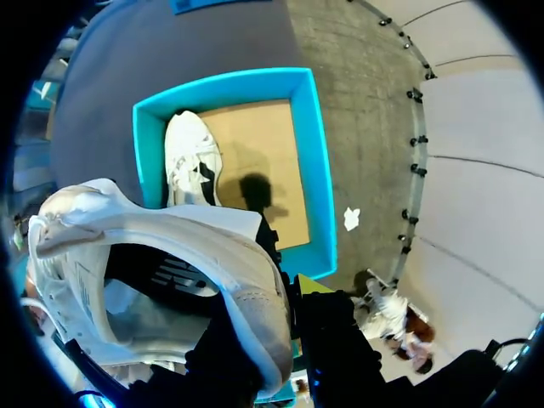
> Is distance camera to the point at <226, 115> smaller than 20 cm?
No
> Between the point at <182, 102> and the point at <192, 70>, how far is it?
I'd say 15.2 cm.
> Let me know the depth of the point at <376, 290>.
It's roughly 129.9 cm from the lens.
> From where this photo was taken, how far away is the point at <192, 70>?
Roughly 28.7 cm.
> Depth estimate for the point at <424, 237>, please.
About 135.3 cm.
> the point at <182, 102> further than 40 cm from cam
No
